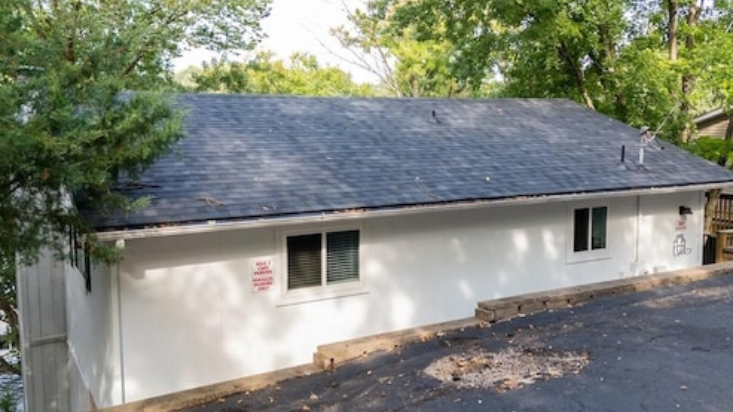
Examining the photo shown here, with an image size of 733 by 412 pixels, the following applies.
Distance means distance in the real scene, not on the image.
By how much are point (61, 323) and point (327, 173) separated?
5.90m

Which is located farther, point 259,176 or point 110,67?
point 259,176

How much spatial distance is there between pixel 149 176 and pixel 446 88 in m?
24.0

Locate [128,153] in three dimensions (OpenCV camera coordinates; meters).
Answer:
(-2.11, -0.46, 5.73)

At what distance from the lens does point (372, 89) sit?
112ft

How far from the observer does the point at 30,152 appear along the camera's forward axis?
5.22m

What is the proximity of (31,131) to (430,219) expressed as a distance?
5.46 m

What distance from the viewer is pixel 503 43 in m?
18.4

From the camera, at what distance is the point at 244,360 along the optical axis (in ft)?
25.9

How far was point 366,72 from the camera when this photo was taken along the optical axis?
30490 mm

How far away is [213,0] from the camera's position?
791 inches

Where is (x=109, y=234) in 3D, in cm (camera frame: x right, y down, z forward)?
(-252, 28, 635)

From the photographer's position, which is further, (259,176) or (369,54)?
(369,54)

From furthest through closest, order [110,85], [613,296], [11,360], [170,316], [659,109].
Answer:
1. [11,360]
2. [659,109]
3. [613,296]
4. [170,316]
5. [110,85]

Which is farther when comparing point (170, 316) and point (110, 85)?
point (170, 316)

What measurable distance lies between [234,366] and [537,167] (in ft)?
19.2

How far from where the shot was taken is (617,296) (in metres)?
9.56

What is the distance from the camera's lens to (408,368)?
22.8 ft

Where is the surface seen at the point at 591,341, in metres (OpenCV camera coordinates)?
(2.71, 1.63, 7.63)

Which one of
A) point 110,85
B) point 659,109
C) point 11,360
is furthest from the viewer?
point 11,360

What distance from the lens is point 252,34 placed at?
71.0 feet

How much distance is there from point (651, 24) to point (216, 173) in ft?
48.3

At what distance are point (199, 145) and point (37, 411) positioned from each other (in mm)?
6124
